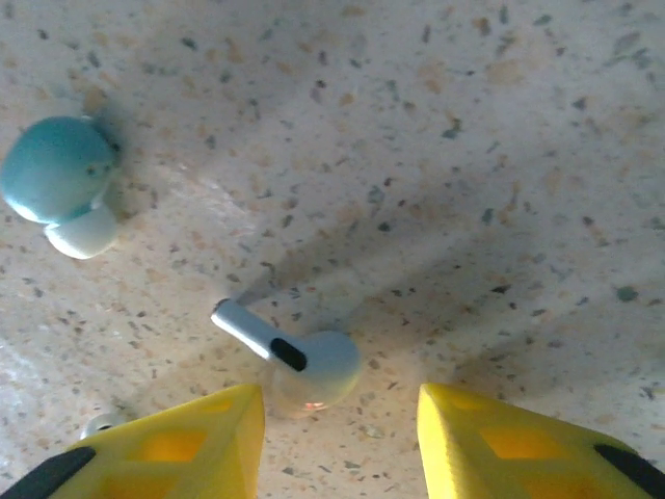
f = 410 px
### fingertips to the light blue earbud at column 56, row 178, full move in tool frame pls
left by 5.1 cm, up by 5.2 cm, forward by 0.2 cm

### You're looking through the wrist camera. How would you move to aim straight at the white stemmed earbud at column 302, row 359?
left by 0.8 cm, up by 1.4 cm

